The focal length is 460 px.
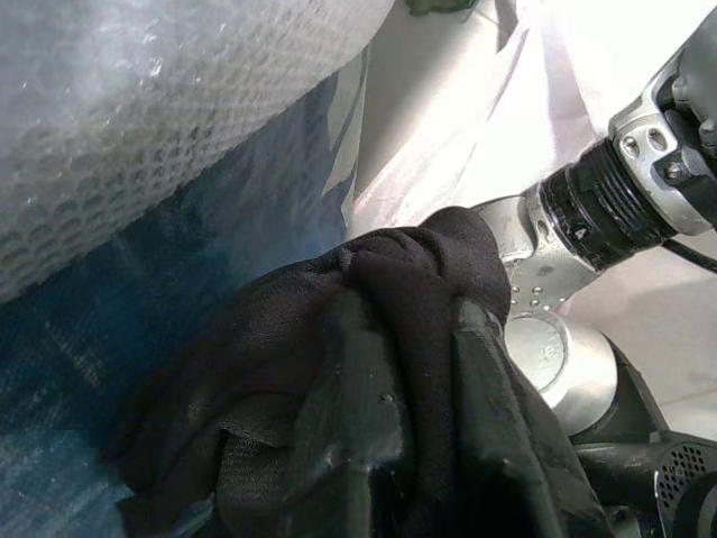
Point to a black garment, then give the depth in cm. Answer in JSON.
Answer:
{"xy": [282, 336], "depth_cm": 10.9}

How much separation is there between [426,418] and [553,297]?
19.3 cm

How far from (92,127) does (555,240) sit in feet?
0.584

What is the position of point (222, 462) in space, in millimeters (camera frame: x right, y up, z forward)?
(-34, -48, 113)

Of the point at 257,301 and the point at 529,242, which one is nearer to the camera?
the point at 257,301

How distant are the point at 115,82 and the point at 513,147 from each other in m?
0.390

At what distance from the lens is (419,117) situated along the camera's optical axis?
0.449m

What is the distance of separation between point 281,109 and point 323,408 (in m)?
0.192

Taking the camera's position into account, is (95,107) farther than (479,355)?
Yes

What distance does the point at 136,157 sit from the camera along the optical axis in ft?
0.455

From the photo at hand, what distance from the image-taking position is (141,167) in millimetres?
145

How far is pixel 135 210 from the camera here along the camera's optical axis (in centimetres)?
16.4

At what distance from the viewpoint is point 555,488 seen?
5.7 cm

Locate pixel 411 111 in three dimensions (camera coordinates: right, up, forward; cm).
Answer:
(5.2, 15.5, 44.7)

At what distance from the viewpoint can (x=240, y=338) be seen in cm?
11.4

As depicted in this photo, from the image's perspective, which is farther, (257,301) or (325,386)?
(257,301)

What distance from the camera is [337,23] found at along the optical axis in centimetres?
19.9

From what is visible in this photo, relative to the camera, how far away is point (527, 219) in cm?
21.0
